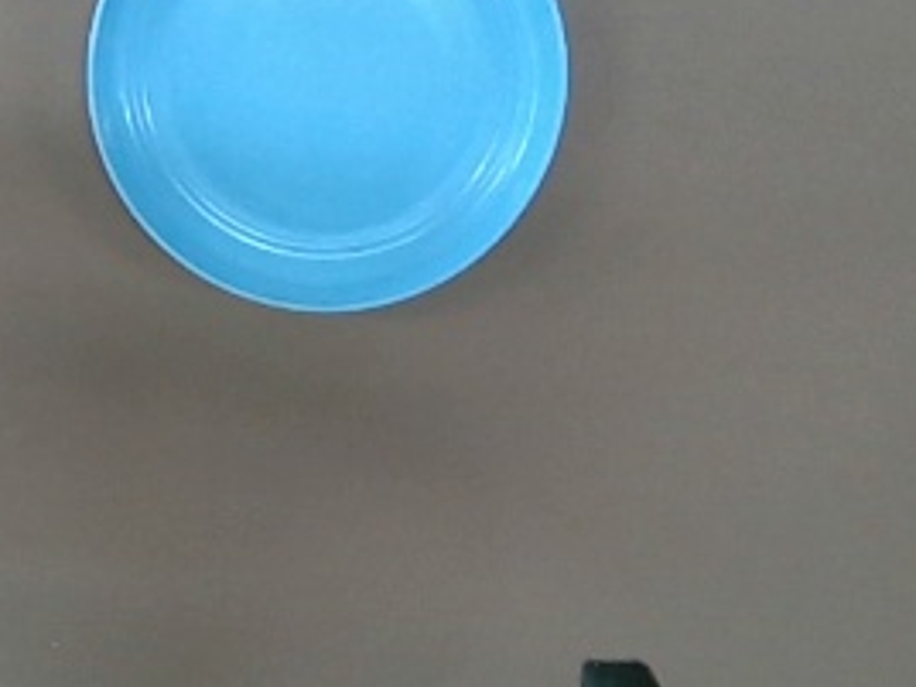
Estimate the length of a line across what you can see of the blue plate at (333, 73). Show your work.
Physical size ~ 19.8 cm
Opposite edges: (87, 75), (569, 75)
Size in the image = 569 - 87 = 482 px
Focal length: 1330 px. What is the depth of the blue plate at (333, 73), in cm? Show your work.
Depth = focal length * physical size / size in the image = 1330 * 19.8 / 482 = 54.6 cm
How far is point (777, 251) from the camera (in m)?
0.58
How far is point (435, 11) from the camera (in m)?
0.55
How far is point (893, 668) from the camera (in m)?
0.63
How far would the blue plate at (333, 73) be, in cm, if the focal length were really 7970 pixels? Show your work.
Depth = focal length * physical size / size in the image = 7970 * 19.8 / 482 = 327.4 cm
